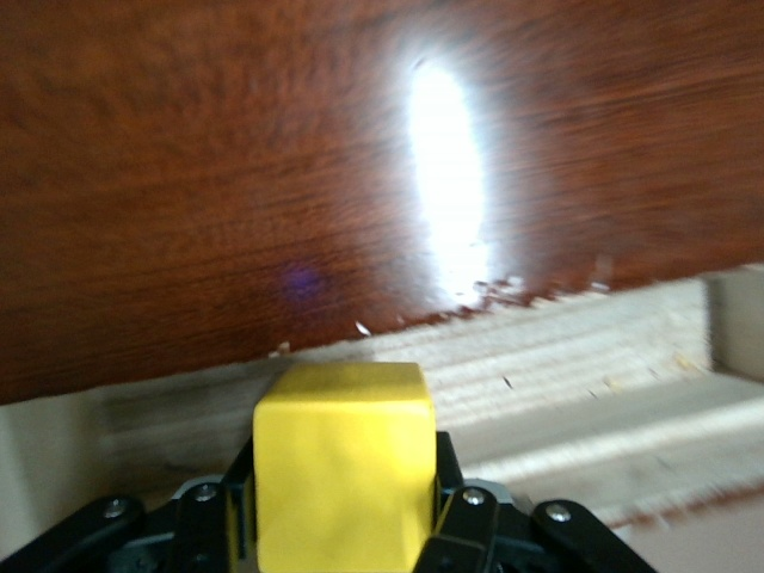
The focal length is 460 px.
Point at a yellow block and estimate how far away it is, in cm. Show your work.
Location: (343, 430)
Endpoints: (254, 467), (435, 467)
Span in the image = 435 - 254 = 181 px
Actual span ≈ 5.0 cm
Distance from the camera = focal length · actual span / span in the image = 460 · 5.0 / 181 = 12.7 cm
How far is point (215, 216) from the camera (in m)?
0.11
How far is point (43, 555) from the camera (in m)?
0.09
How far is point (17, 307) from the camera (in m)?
0.11
